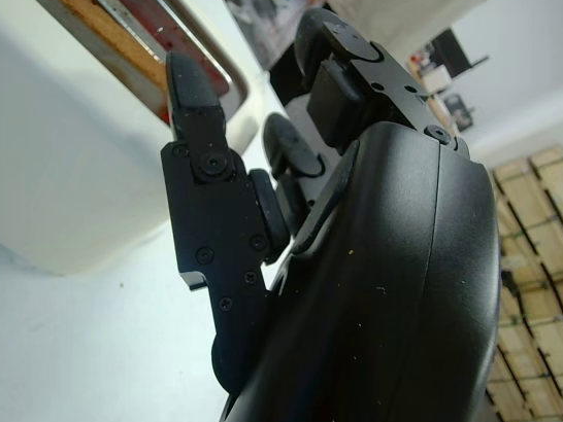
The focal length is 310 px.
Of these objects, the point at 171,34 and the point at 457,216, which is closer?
the point at 457,216

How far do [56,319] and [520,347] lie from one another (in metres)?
3.231

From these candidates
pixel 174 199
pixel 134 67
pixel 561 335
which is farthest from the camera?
pixel 561 335

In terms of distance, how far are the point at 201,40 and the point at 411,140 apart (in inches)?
5.73

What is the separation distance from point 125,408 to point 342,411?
0.209 m

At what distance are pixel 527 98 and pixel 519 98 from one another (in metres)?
0.063

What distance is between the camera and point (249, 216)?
0.077m

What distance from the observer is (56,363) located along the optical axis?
7.16 inches

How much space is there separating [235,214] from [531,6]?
384.2 centimetres

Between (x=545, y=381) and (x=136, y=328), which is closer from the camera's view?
(x=136, y=328)

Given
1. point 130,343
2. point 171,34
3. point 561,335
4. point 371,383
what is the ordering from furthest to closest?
point 561,335, point 130,343, point 171,34, point 371,383

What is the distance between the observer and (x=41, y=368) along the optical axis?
17.6cm

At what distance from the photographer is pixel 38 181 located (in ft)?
0.456

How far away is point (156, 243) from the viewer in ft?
0.852

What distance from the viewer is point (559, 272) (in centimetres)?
230.0

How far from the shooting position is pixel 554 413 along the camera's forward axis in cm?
245.8

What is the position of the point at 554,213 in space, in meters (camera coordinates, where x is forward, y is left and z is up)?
(2.278, -2.006, -0.018)

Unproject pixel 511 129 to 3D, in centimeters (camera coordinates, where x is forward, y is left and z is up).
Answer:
(285.8, -215.0, 76.6)

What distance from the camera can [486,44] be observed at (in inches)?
112.01

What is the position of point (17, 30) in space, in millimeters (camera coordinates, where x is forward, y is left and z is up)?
(95, 86, 59)

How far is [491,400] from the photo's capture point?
8.755 ft

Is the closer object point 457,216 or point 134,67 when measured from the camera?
point 457,216

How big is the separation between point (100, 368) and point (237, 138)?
0.171 metres
